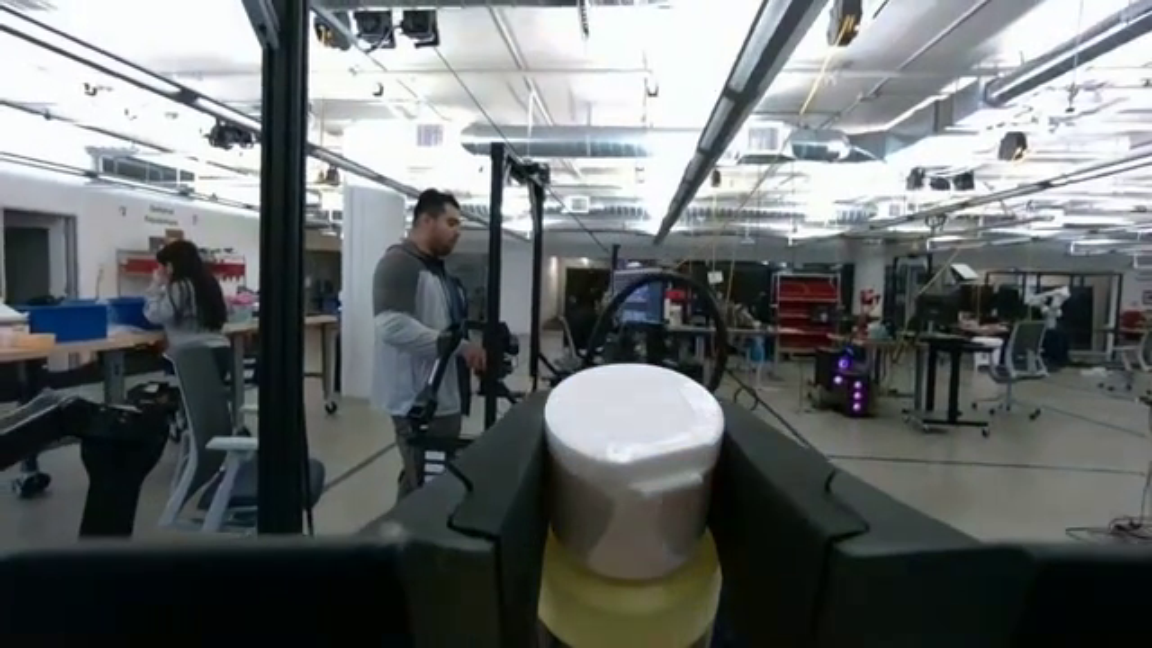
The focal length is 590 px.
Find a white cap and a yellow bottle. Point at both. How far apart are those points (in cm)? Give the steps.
White cap: at (634, 420), depth: about 8.9 cm
Yellow bottle: at (602, 612), depth: about 8.9 cm
Offset across the image: about 3.0 cm
Depth offset = 8.9 - 8.9 = 0.0 cm
Total distance = sqrt(offset across the image^2 + depth offset^2) = sqrt(3.0^2 + 0.0^2) = 3.0 cm
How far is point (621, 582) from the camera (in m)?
0.089
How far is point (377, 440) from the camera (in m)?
4.797
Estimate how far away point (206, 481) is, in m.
2.306
